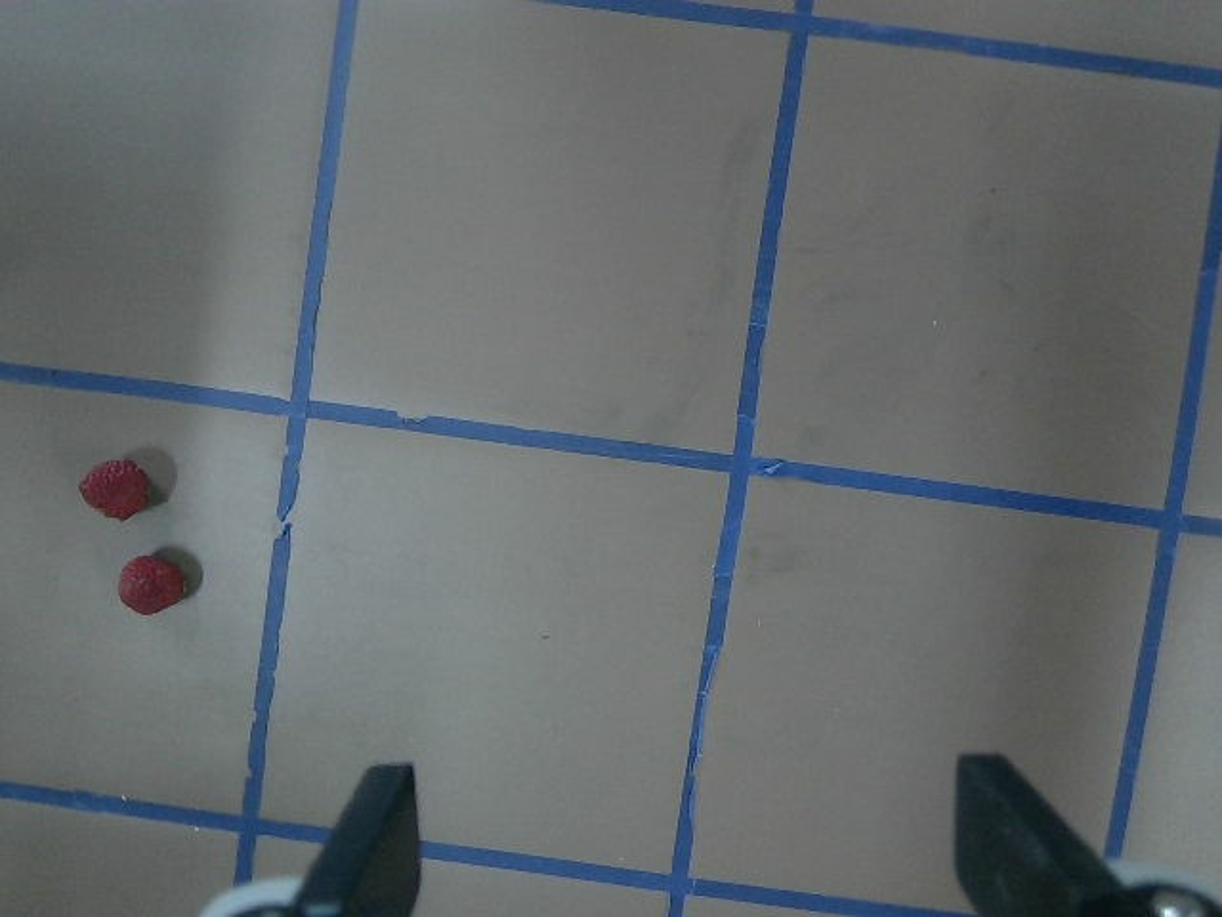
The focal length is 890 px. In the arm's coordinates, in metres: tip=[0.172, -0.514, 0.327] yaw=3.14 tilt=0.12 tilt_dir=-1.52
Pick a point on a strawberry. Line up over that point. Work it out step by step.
Strawberry: pixel (117, 486)
Spot straight below the gripper: (647, 576)
Gap right in the picture ≈ -0.275 m
Gap up in the picture ≈ 0.056 m
Picture right, in the arm's axes = (cos(yaw), sin(yaw)) = (cos(3.14), sin(3.14)) = (-1.000, 0.002)
Picture up, in the arm's axes = (-sin(yaw), cos(yaw)) = (-0.002, -1.000)
Move = gap right × picture right + gap up × picture up = -0.275 × (-1.000, 0.002) + 0.056 × (-0.002, -1.000) = (0.275, -0.057) m
Target = tip + move = (0.172, -0.514) + (0.275, -0.057) = (0.447, -0.571) m
Distance to move = √(0.275² + (-0.057)²) = 0.281 m
Lined up before moving (within 0.02 m)? 0.281 ≥ 0.02, so no
